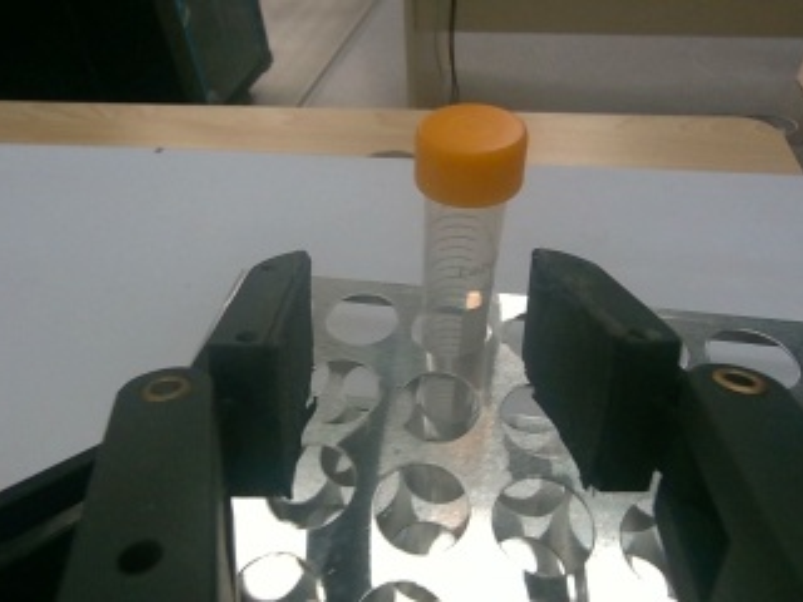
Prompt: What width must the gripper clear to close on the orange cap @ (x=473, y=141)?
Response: ~20 mm.

